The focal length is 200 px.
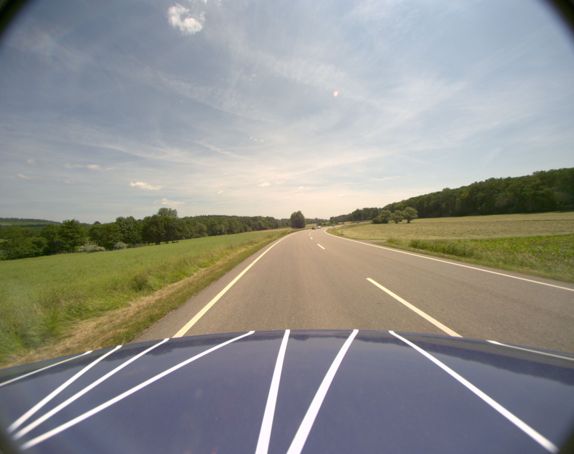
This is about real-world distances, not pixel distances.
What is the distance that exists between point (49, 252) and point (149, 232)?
108ft

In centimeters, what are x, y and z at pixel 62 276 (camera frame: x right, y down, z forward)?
(-1225, 256, 1095)

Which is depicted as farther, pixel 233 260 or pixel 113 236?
pixel 113 236

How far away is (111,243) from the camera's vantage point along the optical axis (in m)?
66.8

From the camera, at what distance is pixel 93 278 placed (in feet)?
30.7

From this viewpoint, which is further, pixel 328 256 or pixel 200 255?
pixel 200 255

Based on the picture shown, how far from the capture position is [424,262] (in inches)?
341

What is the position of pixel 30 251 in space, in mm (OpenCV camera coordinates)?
(-85551, 7388, 66839)

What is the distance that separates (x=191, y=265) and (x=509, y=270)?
12.6 metres

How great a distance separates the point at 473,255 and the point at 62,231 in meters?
111

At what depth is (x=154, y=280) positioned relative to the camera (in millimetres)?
7105

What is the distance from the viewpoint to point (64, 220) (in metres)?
73.8

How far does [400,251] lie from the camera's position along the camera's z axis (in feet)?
39.9

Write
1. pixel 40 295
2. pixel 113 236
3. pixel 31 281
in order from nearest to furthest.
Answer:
pixel 40 295
pixel 31 281
pixel 113 236

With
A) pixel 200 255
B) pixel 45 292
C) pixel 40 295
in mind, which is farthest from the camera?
pixel 200 255

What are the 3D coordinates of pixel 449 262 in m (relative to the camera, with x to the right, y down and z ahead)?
(6.79, 1.39, 8.47)

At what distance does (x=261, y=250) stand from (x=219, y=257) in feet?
10.5

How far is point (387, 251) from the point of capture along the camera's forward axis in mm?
12413

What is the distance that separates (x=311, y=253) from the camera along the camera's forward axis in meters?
12.4

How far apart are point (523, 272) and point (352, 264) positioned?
5.82 metres

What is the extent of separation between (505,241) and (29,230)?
402ft

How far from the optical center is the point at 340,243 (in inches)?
748
